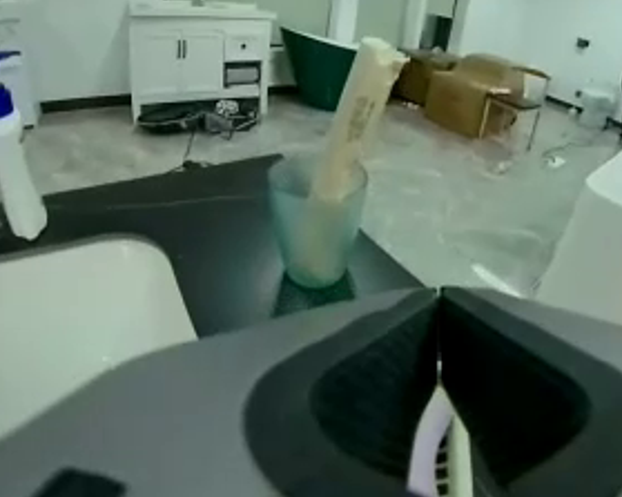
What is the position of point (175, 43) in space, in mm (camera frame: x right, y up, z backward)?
(-986, 1245, -2010)

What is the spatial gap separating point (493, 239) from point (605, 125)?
10.980ft

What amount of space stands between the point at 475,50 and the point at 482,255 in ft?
11.716

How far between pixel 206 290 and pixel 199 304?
0.015 meters

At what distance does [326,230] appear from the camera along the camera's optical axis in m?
0.267

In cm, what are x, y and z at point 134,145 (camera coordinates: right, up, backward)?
(-109.3, 54.3, -202.8)

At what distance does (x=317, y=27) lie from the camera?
111.03 inches

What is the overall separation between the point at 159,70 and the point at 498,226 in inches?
91.11

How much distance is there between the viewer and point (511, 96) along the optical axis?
7.319 ft

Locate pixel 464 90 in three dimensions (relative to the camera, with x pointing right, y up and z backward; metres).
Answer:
(1.208, 1.253, -2.315)

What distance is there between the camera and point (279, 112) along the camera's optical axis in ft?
8.653

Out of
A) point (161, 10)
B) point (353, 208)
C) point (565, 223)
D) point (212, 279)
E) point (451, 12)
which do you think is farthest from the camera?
point (451, 12)

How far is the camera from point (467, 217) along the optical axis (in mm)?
1631

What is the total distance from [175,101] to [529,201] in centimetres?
245.3

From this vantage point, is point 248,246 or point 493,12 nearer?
point 248,246

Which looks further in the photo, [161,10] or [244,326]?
[161,10]

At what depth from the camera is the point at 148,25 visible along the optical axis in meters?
1.879

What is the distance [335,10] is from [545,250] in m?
2.805

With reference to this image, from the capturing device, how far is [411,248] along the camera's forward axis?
4.788ft

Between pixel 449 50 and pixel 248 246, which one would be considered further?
pixel 449 50

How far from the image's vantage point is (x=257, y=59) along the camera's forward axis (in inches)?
90.00

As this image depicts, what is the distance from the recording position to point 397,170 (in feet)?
6.565

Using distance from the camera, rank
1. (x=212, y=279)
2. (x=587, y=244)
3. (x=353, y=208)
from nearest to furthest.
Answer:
(x=353, y=208) < (x=212, y=279) < (x=587, y=244)
